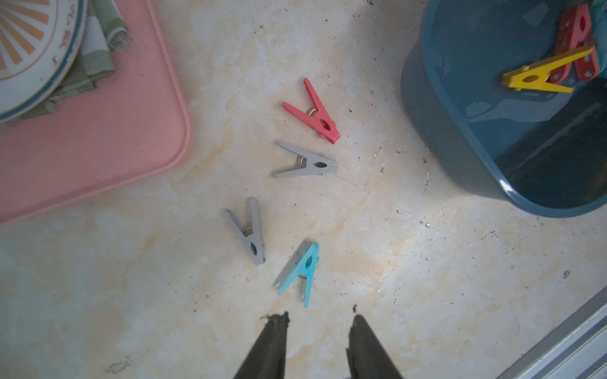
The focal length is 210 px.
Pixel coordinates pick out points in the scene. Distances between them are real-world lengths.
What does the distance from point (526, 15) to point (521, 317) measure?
0.254m

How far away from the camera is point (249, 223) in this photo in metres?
0.196

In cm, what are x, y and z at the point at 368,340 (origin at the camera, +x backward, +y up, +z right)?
(-7.5, -4.7, 2.0)

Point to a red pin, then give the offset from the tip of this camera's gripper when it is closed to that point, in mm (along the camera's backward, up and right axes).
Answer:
(313, 110), offset (-90, 123, 3)

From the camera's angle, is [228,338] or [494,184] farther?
[228,338]

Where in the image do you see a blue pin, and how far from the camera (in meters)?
(300, 273), 0.189 meters

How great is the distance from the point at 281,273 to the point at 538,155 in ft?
0.824

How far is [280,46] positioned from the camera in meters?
0.183

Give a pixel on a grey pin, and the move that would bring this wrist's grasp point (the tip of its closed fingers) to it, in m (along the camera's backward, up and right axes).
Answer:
[251, 232], offset (-0.097, 0.022, -0.053)

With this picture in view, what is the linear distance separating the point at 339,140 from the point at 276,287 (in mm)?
140

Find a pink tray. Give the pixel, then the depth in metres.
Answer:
[99, 131], 0.188 metres

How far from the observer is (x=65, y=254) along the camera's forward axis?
200 millimetres

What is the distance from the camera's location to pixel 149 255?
199 mm

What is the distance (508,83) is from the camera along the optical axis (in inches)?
7.02

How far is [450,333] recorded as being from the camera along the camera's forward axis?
20.5cm

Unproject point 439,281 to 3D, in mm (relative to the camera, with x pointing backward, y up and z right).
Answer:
(-200, -72, 122)

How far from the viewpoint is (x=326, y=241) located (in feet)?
0.646

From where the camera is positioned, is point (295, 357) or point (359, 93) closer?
point (359, 93)

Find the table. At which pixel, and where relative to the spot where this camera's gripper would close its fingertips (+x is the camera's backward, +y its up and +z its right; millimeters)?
(426,278), offset (-105, -19, 110)

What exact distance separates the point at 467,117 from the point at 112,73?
1.019ft

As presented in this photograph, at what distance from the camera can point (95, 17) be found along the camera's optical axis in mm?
171

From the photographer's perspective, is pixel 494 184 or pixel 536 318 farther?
pixel 536 318
